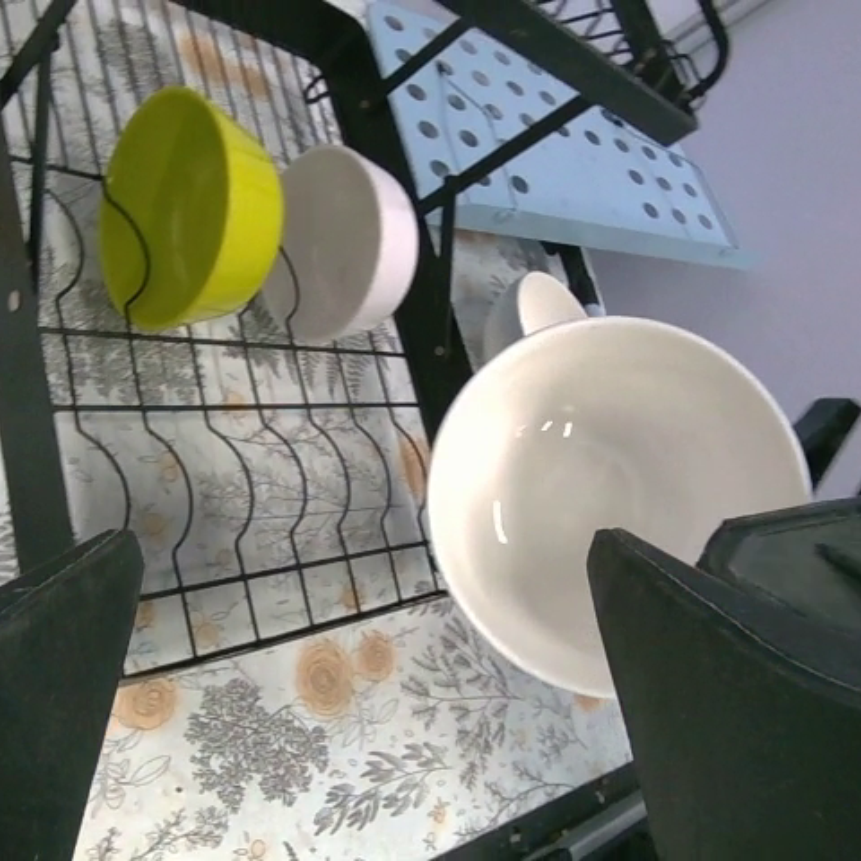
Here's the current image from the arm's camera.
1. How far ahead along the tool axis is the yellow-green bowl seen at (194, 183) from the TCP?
About 25.9 cm, forward only.
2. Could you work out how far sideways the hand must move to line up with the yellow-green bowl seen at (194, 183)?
Maybe 9.0 cm left.
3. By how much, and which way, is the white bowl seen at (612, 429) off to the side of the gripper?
8.2 cm right, more or less.
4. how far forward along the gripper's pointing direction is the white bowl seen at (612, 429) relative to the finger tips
Still 9.1 cm.
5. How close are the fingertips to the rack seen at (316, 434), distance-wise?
I estimate 33.2 cm.
